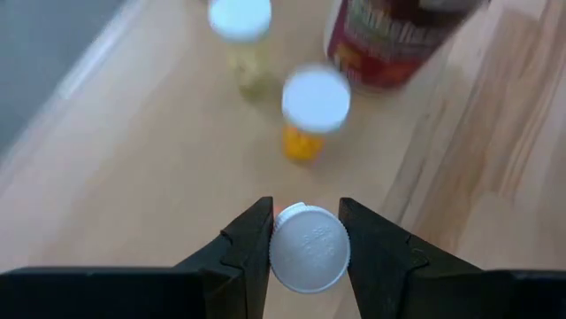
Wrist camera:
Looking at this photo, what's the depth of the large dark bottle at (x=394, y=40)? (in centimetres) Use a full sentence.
The distance from the camera to the large dark bottle at (x=394, y=40) is 12.2 cm.
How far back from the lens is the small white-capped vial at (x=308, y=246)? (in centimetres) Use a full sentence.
The depth of the small white-capped vial at (x=308, y=246) is 8.1 cm.
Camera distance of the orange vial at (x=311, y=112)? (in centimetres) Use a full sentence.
The estimated depth of the orange vial at (x=311, y=112) from the camera is 9.9 cm.
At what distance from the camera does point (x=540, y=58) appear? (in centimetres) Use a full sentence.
Point (x=540, y=58) is at a depth of 22.3 cm.
